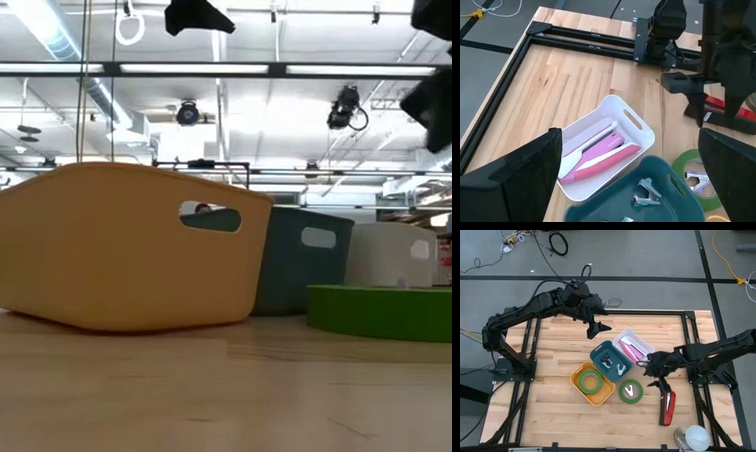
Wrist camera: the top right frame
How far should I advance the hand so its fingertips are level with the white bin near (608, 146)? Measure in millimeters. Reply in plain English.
It's 296 mm.
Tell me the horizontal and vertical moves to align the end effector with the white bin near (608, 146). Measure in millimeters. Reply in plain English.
21 mm left and 185 mm down to line up with the white bin near (608, 146).
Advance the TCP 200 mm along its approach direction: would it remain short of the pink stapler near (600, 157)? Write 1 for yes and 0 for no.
1
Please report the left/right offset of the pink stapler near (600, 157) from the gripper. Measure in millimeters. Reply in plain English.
It comes to 36 mm left.
